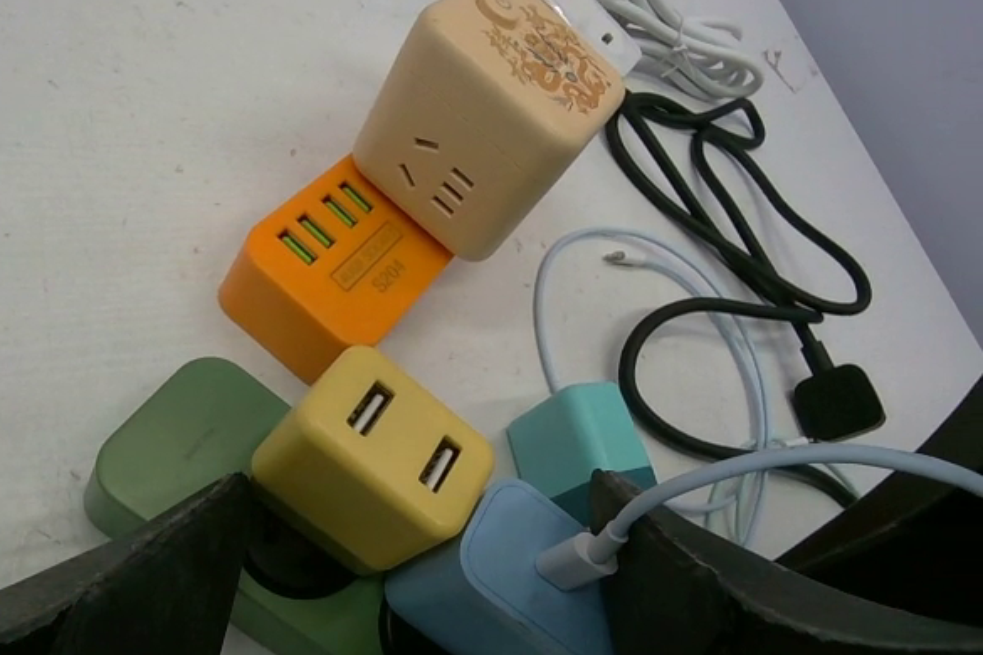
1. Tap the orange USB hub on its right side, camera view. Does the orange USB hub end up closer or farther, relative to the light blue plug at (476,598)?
farther
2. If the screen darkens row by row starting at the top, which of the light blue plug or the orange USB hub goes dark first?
the orange USB hub
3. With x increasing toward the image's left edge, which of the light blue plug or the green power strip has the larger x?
the green power strip
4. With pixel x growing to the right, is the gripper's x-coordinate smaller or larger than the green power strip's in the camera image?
larger
